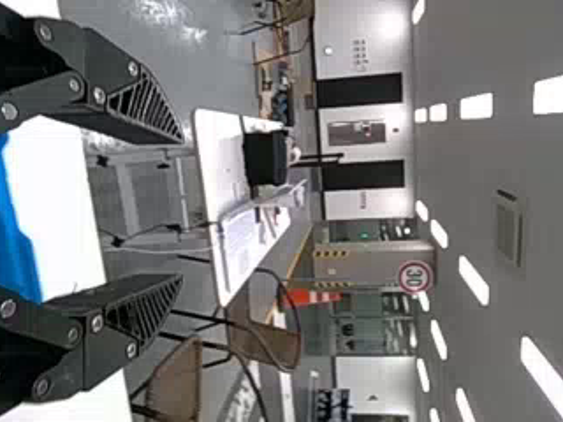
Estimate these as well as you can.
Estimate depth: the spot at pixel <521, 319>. The estimated depth of the spot at pixel <521, 319> from the camera is 3658 mm.
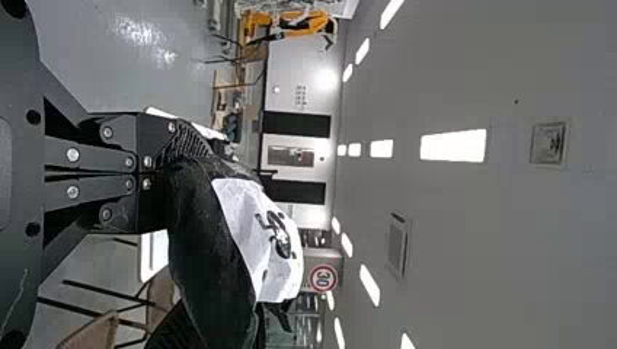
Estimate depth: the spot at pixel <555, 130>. The estimated depth of the spot at pixel <555, 130> from the camera is 1862 mm.
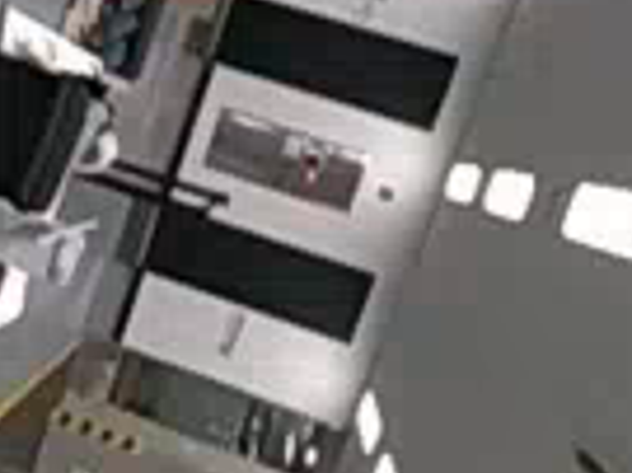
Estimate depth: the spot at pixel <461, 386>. The estimated depth of the spot at pixel <461, 386> from the camera is 6734 mm.
